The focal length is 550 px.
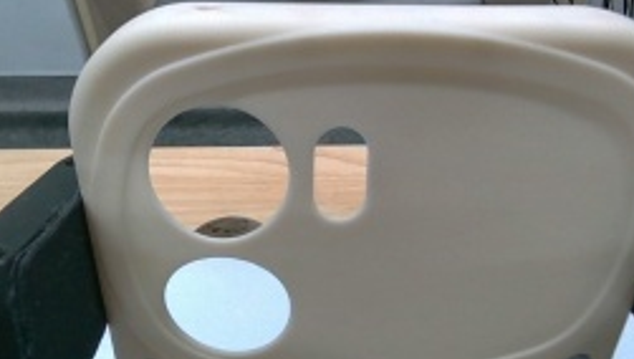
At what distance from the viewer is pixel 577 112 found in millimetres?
70

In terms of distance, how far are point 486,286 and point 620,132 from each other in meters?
0.028

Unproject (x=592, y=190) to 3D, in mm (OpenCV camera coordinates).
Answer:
(37, 1, 75)

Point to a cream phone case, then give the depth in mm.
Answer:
[385, 213], 77 mm

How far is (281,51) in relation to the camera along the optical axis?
0.065m

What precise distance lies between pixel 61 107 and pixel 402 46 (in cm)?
152.8

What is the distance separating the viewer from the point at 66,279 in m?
0.074

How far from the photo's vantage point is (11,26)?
1.291m

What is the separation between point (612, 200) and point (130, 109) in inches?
2.59

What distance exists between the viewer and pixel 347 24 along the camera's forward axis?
0.064 metres

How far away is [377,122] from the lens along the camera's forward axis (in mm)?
70

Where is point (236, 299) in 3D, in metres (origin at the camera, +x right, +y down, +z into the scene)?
(-0.035, 0.051, 0.241)

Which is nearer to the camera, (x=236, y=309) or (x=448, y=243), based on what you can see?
(x=448, y=243)

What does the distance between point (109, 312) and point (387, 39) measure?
5.8cm

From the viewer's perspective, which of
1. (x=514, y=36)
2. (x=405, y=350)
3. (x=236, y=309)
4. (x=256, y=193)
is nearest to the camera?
(x=514, y=36)

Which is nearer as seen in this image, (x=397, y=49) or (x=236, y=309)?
(x=397, y=49)

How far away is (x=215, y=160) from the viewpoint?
33.4 cm

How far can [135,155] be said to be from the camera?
73 mm
